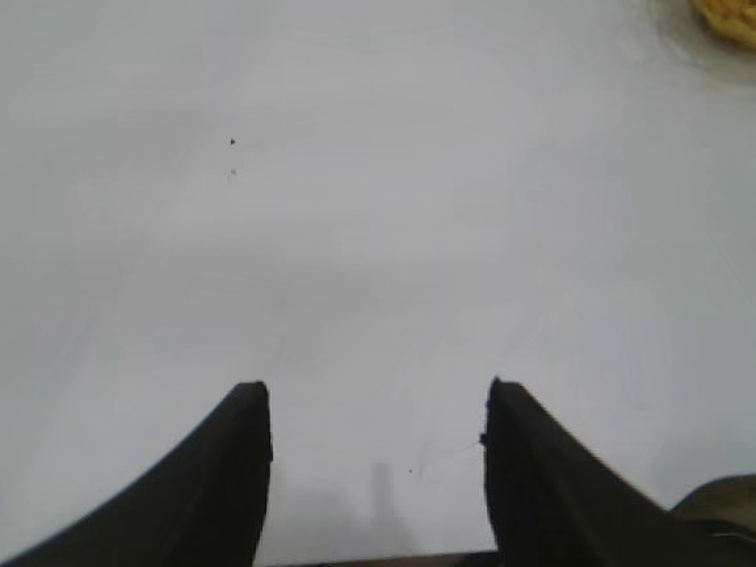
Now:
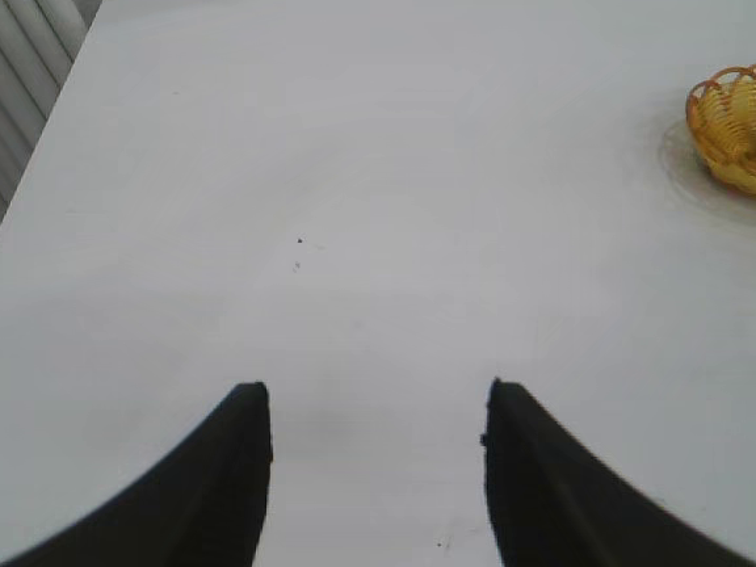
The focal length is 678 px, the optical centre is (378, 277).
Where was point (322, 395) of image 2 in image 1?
[278, 323]
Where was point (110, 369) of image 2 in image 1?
[42, 308]
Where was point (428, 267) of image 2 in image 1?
[386, 163]
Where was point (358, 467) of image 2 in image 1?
[323, 400]
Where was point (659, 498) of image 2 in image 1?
[637, 411]
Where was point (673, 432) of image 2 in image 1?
[654, 339]
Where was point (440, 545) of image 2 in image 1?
[412, 475]
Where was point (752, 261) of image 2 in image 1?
[748, 133]
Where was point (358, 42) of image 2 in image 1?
out of view
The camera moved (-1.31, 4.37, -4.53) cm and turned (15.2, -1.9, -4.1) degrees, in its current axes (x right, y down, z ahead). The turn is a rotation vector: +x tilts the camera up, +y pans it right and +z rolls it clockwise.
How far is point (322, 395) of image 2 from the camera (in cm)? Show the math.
In image 1: (278, 323)
Lens distortion: small
Corrected for the turn = (278, 323) rotated by (-15.2, 1.9, 4.1) degrees = (286, 504)
Shift in y = 504 - 395 = 109 px
Pixels from centre = 504 - 277 = 227 px
Depth = (focal length * move down - pixels from centre * move ahead) / shift = (678 * 4.37 - 227 * (-4.53)) / 109 = (2962.86 - (-1028.31)) / 109 = 3991.17 / 109 = 36.6 cm
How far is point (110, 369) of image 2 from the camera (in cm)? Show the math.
In image 1: (42, 308)
Lens distortion: small
Corrected for the turn = (42, 308) rotated by (-15.2, 1.9, 4.1) degrees = (48, 468)
Shift in y = 468 - 369 = 99 px
Pixels from centre = 468 - 277 = 191 px
Depth = (focal length * move down - pixels from centre * move ahead) / shift = (678 * 4.37 - 191 * (-4.53)) / 99 = (2962.86 - (-865.23)) / 99 = 3828.09 / 99 = 38.7 cm
